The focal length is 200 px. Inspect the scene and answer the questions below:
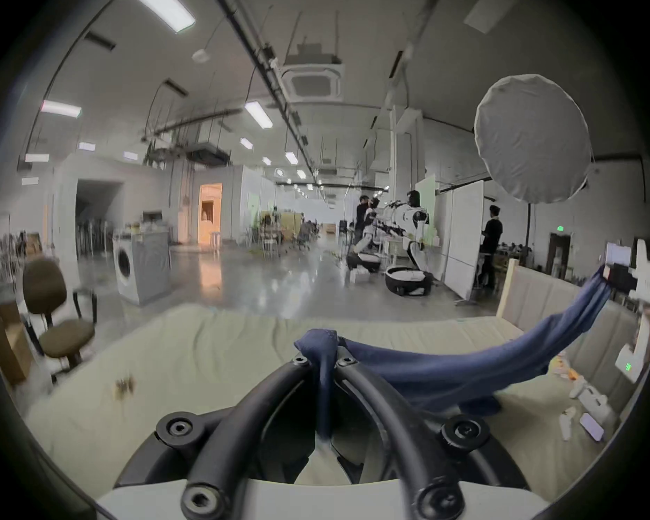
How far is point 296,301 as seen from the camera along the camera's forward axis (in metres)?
2.477

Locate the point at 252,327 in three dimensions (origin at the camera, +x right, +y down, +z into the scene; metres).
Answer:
(-0.330, 0.304, 0.828)

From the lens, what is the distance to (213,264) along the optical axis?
4.008 m

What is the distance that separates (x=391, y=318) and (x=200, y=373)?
1.985 meters

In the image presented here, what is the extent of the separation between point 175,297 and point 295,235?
4999 mm

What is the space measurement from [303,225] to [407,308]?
5.148m

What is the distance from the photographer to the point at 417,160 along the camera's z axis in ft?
17.754

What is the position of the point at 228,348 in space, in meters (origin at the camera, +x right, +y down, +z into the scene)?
(-0.362, 0.333, 0.644)

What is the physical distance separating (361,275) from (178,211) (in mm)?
6911

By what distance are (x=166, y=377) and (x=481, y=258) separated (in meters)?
4.727

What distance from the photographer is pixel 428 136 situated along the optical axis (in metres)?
5.733

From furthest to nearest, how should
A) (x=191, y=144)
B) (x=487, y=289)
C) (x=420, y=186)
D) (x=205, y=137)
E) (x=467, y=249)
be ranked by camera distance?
(x=205, y=137) > (x=191, y=144) > (x=420, y=186) > (x=487, y=289) > (x=467, y=249)

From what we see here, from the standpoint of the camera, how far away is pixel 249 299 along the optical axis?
2410 millimetres

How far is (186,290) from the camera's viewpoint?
2.365 m

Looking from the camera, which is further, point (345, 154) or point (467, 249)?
point (345, 154)

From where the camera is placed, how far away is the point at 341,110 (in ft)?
18.513

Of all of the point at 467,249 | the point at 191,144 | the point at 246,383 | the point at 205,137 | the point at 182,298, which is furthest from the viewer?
the point at 205,137

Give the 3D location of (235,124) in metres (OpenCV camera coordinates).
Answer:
(-3.405, -5.195, 5.973)

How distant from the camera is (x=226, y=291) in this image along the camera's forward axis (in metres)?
2.562

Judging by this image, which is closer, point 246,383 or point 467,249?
point 246,383

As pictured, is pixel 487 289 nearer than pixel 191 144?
Yes

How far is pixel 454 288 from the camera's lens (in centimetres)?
284.7

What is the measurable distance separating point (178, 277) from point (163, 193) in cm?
541.1
